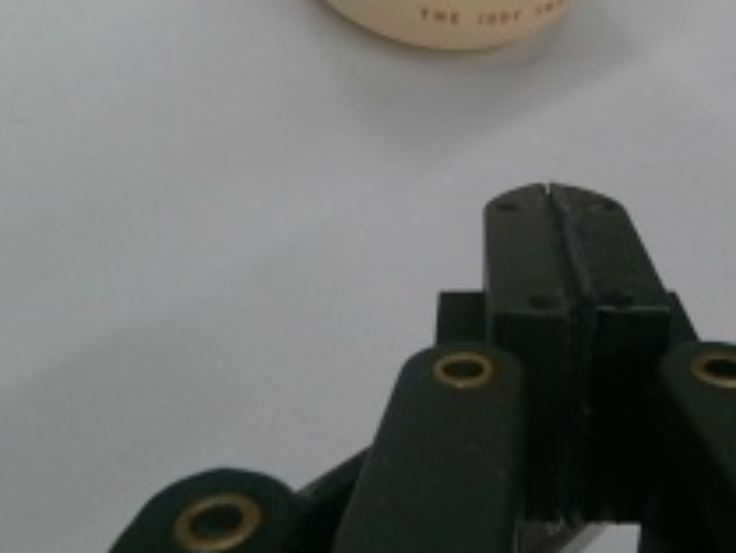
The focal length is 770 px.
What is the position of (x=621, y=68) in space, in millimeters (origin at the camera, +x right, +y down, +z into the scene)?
(87, -72, 252)

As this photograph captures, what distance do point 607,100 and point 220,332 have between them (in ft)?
0.474

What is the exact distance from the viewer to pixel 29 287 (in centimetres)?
19.3

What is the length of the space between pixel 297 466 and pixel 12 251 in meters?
0.088

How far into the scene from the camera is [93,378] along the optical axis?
0.183 m

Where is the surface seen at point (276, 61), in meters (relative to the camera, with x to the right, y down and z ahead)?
(-0.028, -0.066, 0.238)

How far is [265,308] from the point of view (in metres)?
0.195

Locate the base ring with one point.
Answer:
(498, 15)

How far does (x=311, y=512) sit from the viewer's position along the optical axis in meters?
0.065

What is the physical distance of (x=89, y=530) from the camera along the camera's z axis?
0.545ft

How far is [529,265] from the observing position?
0.291ft

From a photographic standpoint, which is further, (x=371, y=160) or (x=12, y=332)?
(x=371, y=160)

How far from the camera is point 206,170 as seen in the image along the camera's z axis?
215 millimetres

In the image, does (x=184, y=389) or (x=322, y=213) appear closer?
(x=184, y=389)

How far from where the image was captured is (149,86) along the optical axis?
0.229 m

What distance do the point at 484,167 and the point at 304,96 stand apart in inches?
2.28

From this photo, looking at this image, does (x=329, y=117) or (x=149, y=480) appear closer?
(x=149, y=480)

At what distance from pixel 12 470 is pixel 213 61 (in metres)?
0.126
